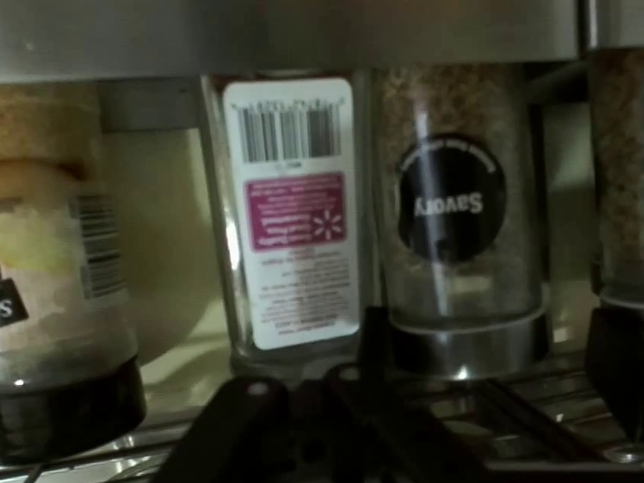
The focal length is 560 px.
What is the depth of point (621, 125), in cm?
14.9
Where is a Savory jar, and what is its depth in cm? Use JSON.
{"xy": [464, 231], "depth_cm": 13.9}
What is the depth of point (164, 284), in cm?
19.3
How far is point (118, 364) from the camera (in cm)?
15.6
